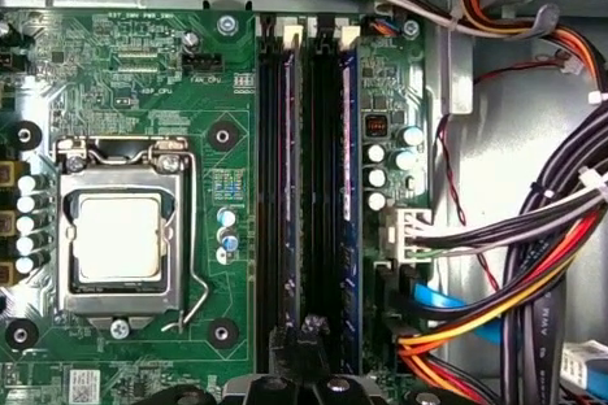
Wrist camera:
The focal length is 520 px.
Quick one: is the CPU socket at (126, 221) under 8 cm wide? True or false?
True.
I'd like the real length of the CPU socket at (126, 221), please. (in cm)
6.7 cm.
